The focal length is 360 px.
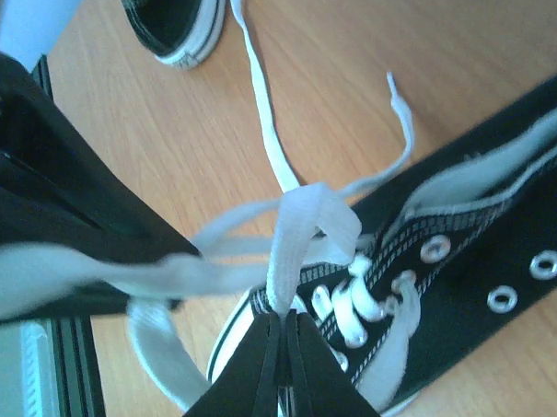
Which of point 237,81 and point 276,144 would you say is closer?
point 276,144

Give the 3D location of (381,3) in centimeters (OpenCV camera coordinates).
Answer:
(6.2, -12.4, 21.4)

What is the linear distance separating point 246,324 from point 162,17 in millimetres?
234

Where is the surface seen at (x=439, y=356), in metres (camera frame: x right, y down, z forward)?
(0.059, 0.054, 0.131)

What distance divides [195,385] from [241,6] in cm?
29.3

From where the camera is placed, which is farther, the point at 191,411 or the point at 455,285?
the point at 455,285

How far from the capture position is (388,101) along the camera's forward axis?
0.200 m

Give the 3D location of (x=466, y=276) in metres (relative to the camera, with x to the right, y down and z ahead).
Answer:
(0.062, 0.023, 0.119)

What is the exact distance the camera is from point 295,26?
25.3 centimetres

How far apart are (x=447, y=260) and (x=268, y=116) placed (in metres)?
0.167

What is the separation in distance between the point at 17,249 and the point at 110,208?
1.13 inches

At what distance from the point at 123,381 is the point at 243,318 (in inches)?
6.75

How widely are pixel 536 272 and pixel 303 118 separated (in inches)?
6.18

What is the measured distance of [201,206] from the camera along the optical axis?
277 mm

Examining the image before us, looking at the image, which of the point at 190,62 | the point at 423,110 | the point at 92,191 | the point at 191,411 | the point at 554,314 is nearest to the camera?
the point at 191,411

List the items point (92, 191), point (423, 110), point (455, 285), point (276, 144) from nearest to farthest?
point (92, 191) < point (455, 285) < point (423, 110) < point (276, 144)

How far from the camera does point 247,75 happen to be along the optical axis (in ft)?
0.897

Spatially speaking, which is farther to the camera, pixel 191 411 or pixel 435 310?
pixel 435 310

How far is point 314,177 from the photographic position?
0.220 meters

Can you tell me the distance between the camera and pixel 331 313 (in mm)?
141

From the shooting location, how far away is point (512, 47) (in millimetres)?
167

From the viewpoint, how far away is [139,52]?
383 mm

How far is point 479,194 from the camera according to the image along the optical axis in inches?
4.51
